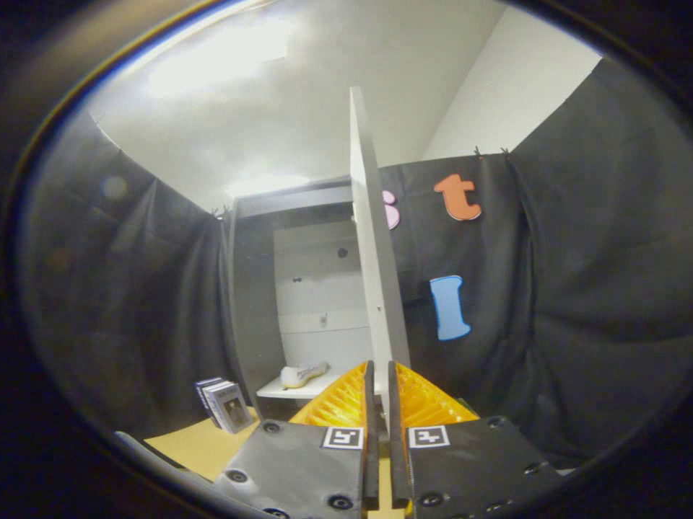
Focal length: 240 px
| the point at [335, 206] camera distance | 64.6cm. |
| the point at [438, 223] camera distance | 96.2cm. |
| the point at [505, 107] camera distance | 77.7cm. |
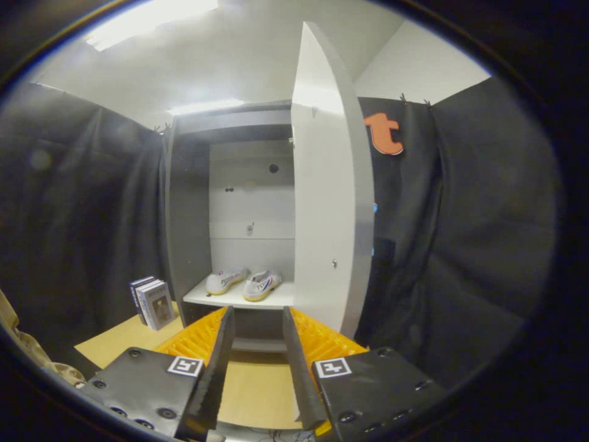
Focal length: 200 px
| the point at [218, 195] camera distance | 76.1cm. |
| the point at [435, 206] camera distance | 75.5cm. |
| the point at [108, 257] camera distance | 61.9cm. |
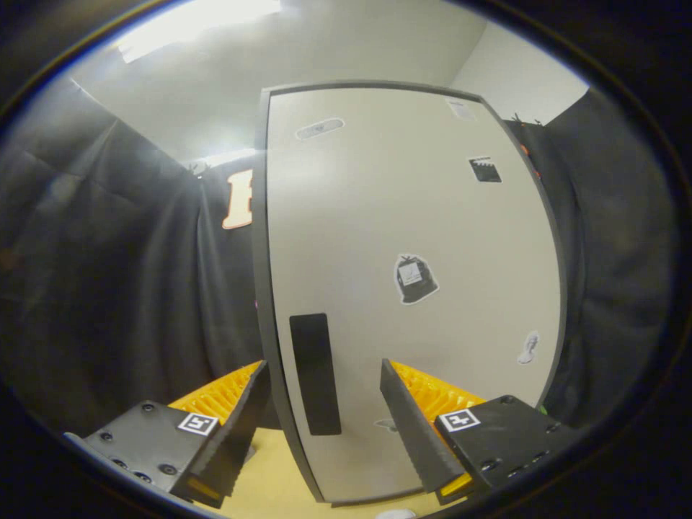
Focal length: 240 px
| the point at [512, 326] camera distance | 19.1cm. |
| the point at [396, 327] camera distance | 19.4cm. |
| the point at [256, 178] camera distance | 22.6cm. |
